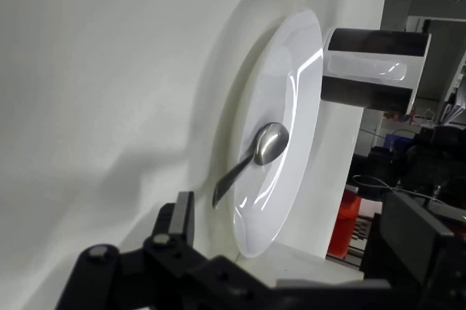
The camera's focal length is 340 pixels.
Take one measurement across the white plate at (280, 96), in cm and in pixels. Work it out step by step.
Actual size ≈ 17.2 cm
Edge pixels: (242, 254), (303, 10)
Apparent size = sqrt((303 - 242)^2 + (254 - 10)^2) = 252 px
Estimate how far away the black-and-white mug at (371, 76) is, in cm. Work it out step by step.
Actual size ≈ 8.3 cm
Edge pixels: (367, 107), (379, 30)
Apparent size = sqrt((379 - 367)^2 + (107 - 30)^2) = 78 px
Depth = focal length * actual size / apparent size = 340 * 8.3 / 78 = 36.2 cm
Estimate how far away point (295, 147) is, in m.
0.339
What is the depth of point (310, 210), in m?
0.570
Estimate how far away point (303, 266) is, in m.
0.279
